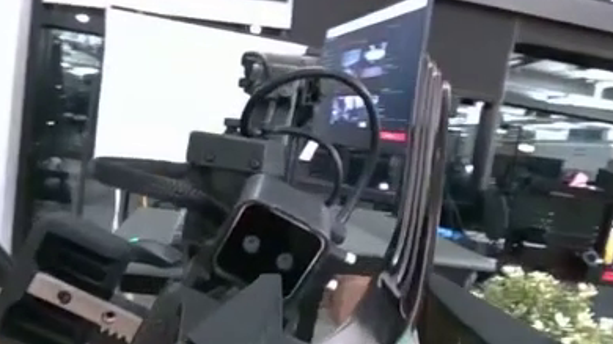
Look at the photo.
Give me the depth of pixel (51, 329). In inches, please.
8.1 in
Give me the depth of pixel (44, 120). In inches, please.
128.2 in
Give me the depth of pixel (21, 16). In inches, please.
117.9 in
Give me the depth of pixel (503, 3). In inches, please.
130.4 in
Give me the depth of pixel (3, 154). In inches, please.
119.7 in
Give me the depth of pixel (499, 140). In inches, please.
140.4 in
